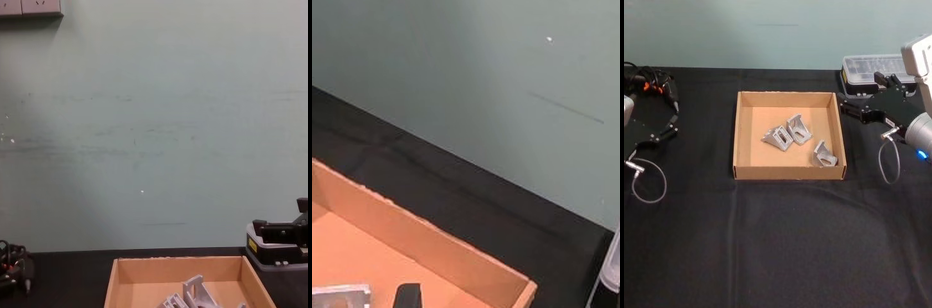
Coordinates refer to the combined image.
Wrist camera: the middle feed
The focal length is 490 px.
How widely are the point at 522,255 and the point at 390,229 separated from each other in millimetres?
105

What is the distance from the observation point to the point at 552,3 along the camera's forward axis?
63.9cm

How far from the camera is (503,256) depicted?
15.07 inches

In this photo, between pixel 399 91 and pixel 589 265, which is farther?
pixel 399 91

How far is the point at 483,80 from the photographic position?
75.2 cm

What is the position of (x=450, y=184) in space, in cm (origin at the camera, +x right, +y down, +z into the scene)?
(-1.3, 2.7, 44.0)

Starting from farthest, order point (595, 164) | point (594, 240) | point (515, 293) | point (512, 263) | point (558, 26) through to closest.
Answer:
point (595, 164), point (558, 26), point (594, 240), point (512, 263), point (515, 293)

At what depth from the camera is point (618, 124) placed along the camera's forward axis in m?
0.66

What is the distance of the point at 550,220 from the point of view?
0.42 metres

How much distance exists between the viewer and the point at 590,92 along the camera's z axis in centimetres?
66.5

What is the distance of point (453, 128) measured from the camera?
0.83 meters

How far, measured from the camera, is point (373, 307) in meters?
0.33

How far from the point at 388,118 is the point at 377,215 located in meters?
0.56

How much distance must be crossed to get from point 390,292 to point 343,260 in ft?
0.14

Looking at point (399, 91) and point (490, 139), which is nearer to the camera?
point (490, 139)

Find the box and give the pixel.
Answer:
[424,219]

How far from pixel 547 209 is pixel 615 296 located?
0.13 meters

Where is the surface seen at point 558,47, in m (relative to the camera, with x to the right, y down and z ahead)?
(0.127, -0.146, 0.662)
